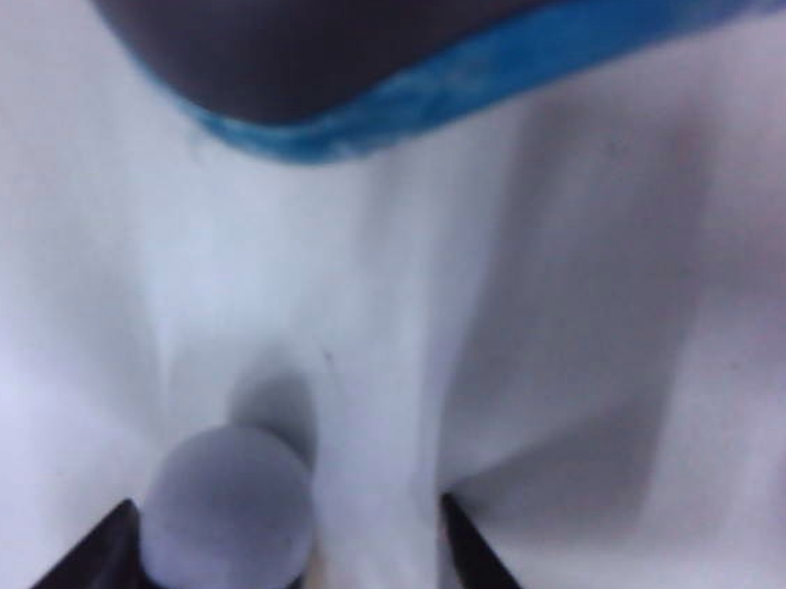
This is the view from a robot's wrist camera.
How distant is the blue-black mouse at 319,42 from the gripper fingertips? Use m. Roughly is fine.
approx 0.07 m
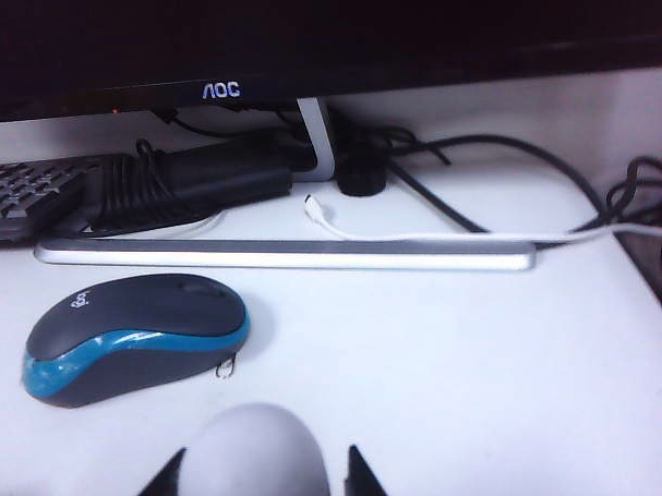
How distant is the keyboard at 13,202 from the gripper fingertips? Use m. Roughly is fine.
approx 0.34 m
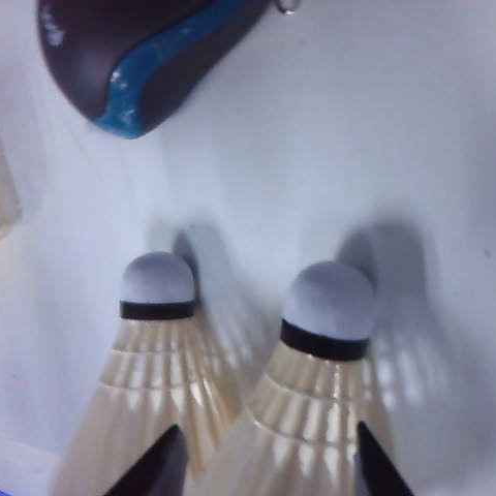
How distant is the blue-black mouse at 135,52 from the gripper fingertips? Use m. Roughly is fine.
approx 0.11 m
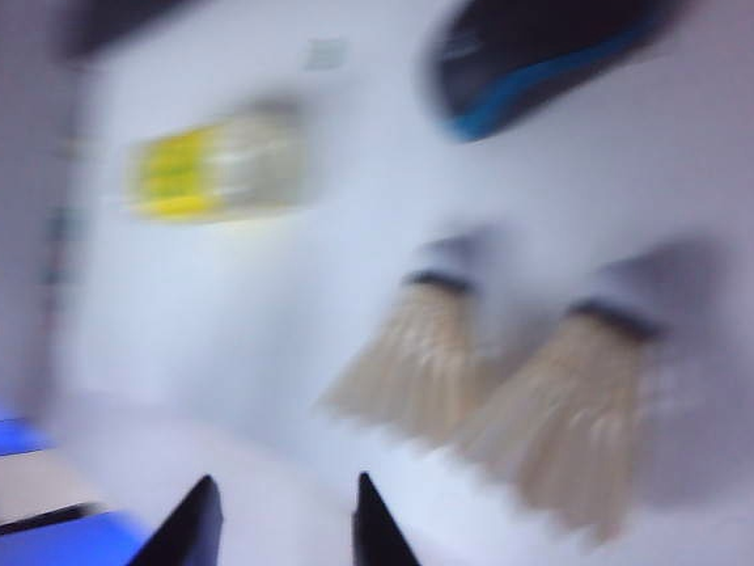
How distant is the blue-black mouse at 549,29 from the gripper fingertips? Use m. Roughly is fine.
approx 0.19 m
